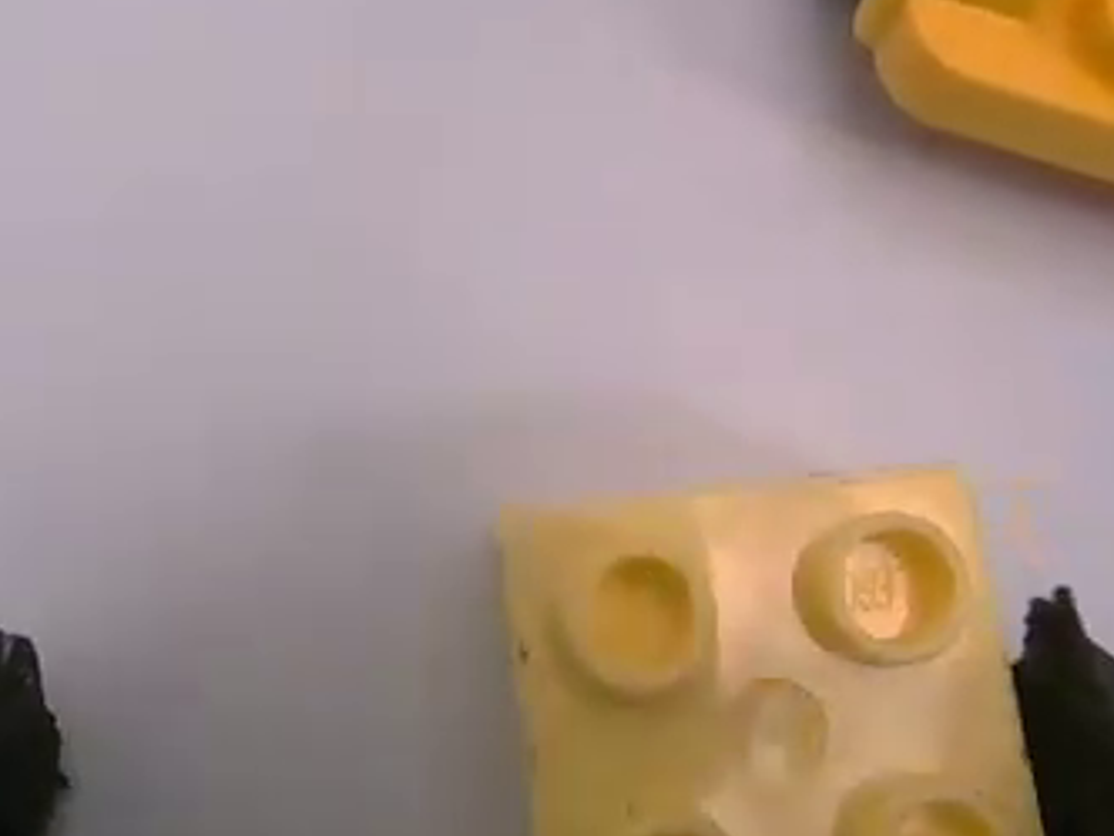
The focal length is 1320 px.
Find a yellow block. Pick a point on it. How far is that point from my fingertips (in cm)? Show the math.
Where the fingertips would meet: pixel (508, 709), depth ~ 9.5 cm
Yellow block: pixel (776, 750), depth ~ 8.0 cm
Forward = object depth - fingertip depth = 8.0 - 9.5 = -1.5 cm
Right of the fingertips ~ 1.6 cm
Down from the fingertips ~ -0.3 cm
Total distance = sqrt(forward**2 + right**2 + down**2) = sqrt((-1.5)**2 + 1.6**2 + (-0.3)**2) = 2.2 cm
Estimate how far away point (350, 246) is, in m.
0.112
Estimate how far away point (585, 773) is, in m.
0.080
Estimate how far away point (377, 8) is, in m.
0.119
